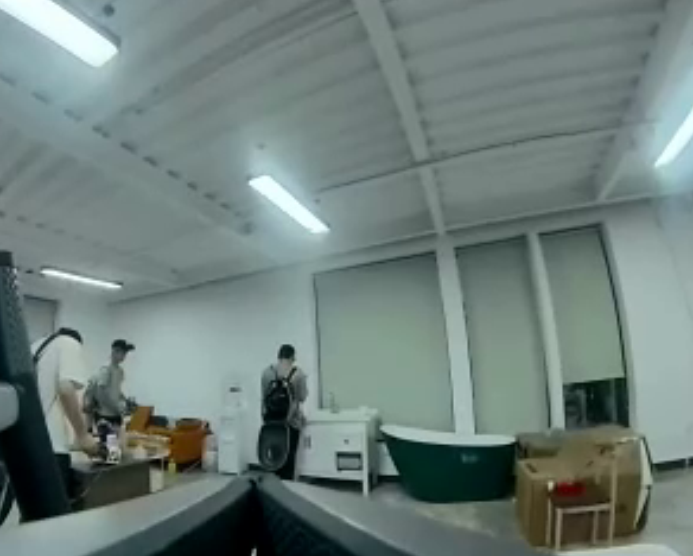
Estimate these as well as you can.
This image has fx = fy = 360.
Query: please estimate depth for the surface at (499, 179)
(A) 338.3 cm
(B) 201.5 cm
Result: (A) 338.3 cm
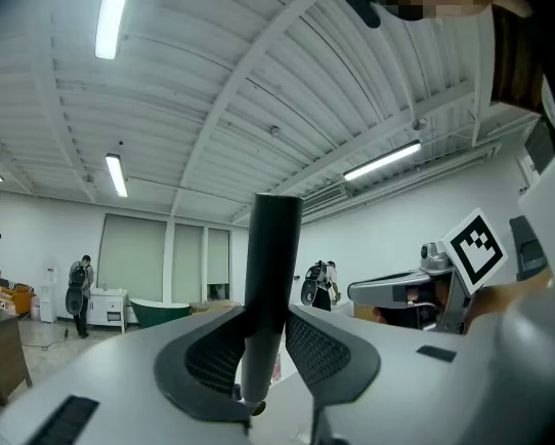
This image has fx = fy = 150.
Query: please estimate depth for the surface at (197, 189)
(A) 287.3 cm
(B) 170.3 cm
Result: (A) 287.3 cm
